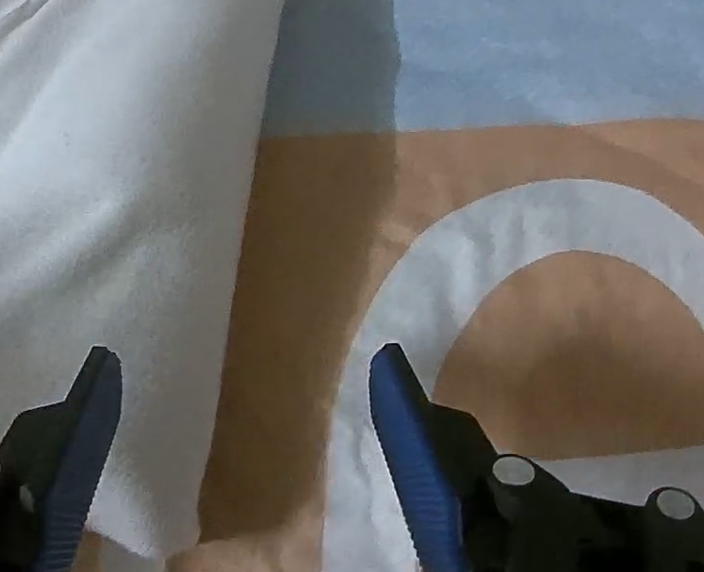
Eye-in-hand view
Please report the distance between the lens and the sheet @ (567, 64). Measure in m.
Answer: Around 0.198 metres.
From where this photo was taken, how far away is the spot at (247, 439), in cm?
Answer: Around 16.6 centimetres.
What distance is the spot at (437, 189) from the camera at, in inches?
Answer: Around 7.5 inches.
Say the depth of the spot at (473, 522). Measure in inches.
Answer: Around 3.1 inches.
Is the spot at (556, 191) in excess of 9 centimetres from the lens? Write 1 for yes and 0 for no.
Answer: 1
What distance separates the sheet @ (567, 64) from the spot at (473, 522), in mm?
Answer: Around 177 millimetres.
